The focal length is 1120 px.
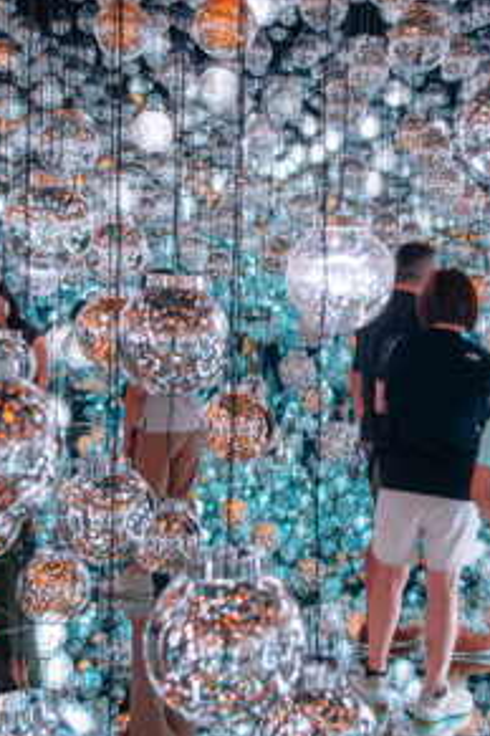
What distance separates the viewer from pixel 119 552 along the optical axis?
8.82 ft

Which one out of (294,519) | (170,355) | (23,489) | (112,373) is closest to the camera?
(23,489)

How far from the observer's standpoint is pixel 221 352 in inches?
88.0

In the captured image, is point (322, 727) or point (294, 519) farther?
point (294, 519)

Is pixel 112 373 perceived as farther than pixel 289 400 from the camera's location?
No

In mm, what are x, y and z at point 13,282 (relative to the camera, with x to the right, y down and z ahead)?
(-1045, -394, 5202)

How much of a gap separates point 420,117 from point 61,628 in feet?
10.4

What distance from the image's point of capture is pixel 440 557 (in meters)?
3.58

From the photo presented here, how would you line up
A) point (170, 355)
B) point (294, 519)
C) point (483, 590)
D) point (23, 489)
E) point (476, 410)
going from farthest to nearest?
point (294, 519) > point (483, 590) > point (476, 410) > point (170, 355) > point (23, 489)

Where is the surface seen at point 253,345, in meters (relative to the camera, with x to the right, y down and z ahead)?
(0.09, -0.21, 10.16)

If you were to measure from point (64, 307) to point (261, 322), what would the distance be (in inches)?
66.3

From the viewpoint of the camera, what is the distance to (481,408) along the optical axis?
142 inches

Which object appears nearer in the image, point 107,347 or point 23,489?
point 23,489

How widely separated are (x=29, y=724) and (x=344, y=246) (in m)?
1.10

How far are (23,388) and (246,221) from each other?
259 inches

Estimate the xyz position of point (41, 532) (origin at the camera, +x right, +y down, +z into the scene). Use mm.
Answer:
(-1083, 878, 6180)

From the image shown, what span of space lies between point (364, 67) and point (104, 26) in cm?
185

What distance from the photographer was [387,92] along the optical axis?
8110mm

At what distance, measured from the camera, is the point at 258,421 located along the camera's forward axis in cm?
294

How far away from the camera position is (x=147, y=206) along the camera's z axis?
608 centimetres

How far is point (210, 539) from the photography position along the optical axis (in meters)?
5.54

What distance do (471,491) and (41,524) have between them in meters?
3.22

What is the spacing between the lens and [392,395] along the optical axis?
11.9 ft
